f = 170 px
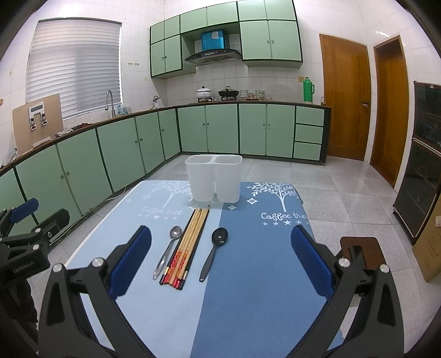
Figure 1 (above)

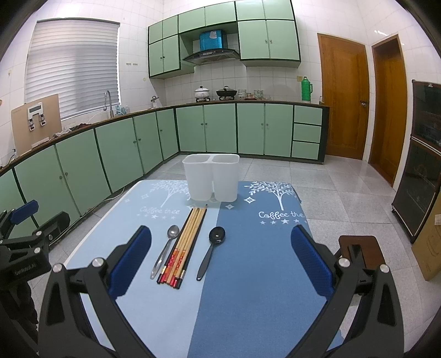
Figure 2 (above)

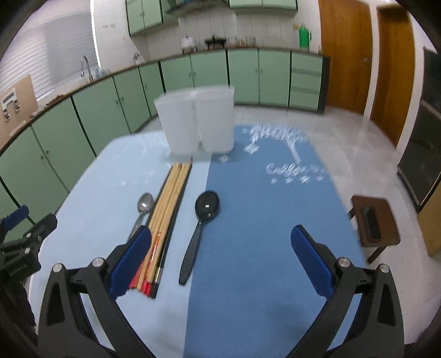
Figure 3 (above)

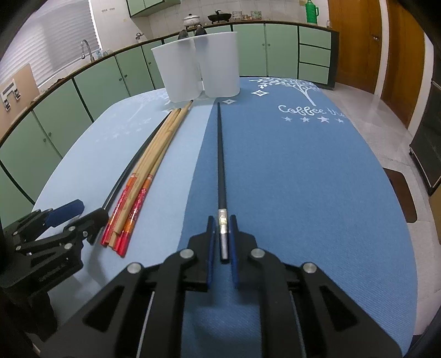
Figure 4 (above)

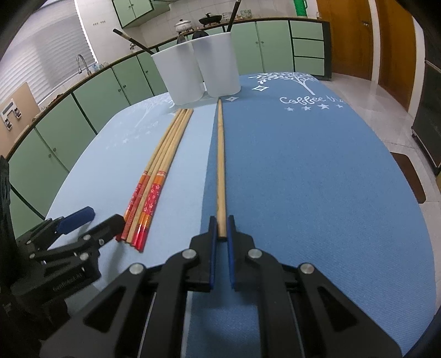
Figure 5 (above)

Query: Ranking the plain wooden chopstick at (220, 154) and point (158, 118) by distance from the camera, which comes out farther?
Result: point (158, 118)
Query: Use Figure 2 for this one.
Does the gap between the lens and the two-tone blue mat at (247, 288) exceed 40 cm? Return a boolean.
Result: False
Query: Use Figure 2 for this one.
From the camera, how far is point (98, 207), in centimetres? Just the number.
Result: 134.8
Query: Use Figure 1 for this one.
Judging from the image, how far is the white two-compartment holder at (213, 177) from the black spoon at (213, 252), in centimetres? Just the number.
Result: 20.7
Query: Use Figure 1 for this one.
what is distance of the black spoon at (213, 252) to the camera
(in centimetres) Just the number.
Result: 32.0
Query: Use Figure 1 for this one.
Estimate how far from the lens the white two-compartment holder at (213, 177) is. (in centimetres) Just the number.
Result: 46.0
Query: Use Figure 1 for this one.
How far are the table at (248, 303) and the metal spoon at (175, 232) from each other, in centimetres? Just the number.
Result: 23.2
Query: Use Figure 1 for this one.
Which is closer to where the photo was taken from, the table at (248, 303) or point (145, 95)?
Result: table at (248, 303)
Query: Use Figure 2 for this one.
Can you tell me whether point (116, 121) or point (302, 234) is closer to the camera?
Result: point (302, 234)
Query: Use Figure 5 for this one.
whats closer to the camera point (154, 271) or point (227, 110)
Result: point (154, 271)
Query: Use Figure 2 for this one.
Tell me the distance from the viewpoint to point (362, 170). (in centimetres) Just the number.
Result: 178.8
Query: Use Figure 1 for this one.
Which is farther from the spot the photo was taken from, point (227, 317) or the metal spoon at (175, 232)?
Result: metal spoon at (175, 232)
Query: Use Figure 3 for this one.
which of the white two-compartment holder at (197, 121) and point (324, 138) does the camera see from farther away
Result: point (324, 138)
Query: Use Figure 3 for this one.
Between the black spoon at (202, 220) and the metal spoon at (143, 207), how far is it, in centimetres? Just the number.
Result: 10.3
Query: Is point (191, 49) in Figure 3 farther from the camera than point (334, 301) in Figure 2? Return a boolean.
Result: True
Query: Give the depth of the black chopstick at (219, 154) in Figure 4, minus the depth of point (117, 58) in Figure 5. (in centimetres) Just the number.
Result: -139.0
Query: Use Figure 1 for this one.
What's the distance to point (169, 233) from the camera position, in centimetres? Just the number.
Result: 38.0
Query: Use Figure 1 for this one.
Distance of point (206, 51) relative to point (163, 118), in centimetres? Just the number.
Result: 115.2
